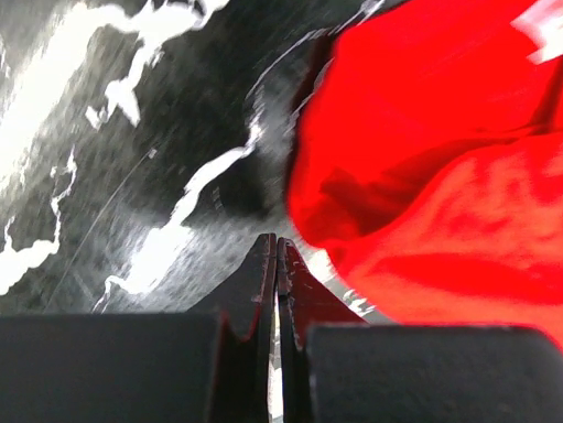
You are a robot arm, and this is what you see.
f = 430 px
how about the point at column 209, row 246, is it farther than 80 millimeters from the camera Yes
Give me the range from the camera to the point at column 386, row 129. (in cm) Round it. 15 centimeters
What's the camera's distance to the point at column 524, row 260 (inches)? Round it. 7 inches
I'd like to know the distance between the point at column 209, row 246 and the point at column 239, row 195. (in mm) 23 millimeters
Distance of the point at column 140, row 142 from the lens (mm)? 138 millimeters
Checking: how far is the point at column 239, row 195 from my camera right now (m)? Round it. 0.15 meters
